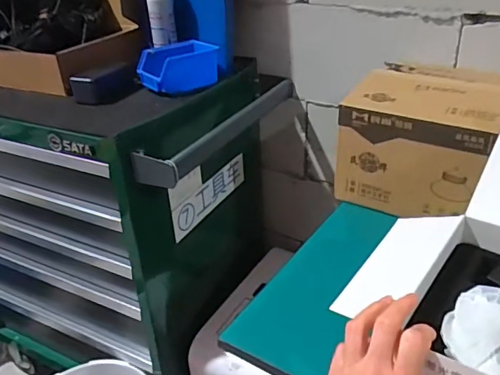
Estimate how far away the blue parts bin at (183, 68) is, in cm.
94.0
